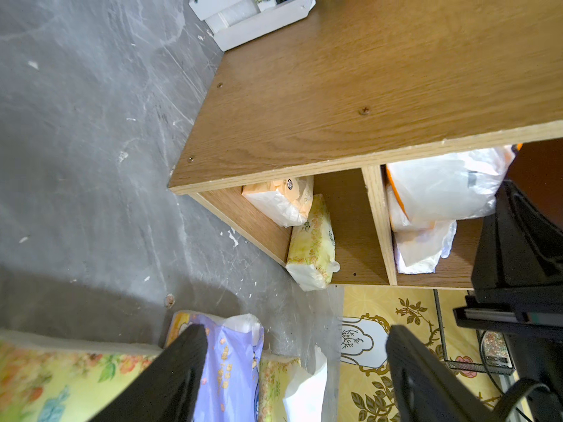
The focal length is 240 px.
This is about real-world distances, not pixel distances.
| d(the spot at pixel 181,119, the spot at pixel 225,44) | 124 millimetres. |
| more distant of the spot at pixel 368,382 / the spot at pixel 500,33 | The spot at pixel 368,382. |
| Euclidean distance the spot at pixel 368,382 to the spot at pixel 500,33 | 800 millimetres. |
| distance between the spot at pixel 143,76 and the spot at pixel 243,379 | 240 millimetres. |
| the spot at pixel 181,119 camera distance | 227 millimetres. |
| the spot at pixel 225,44 to the spot at pixel 143,76 depth separation | 87 millimetres. |
| depth of the spot at pixel 85,38 | 160 millimetres. |
